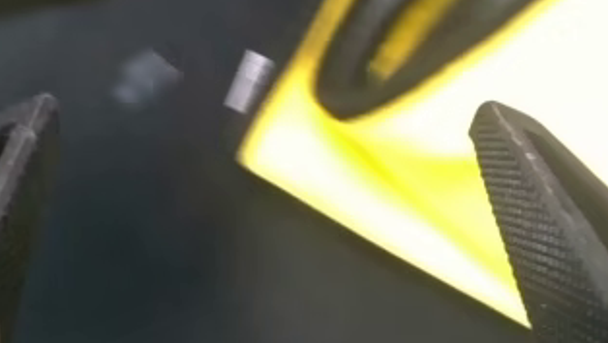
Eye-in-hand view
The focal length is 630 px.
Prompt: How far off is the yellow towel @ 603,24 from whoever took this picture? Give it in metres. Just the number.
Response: 0.201

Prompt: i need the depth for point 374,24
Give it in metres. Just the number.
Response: 0.216

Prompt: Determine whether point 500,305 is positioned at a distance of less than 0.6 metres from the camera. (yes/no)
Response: yes

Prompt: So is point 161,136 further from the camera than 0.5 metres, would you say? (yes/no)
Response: no

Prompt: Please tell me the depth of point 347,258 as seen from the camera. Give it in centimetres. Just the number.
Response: 24.2

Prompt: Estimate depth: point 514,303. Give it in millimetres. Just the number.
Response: 221

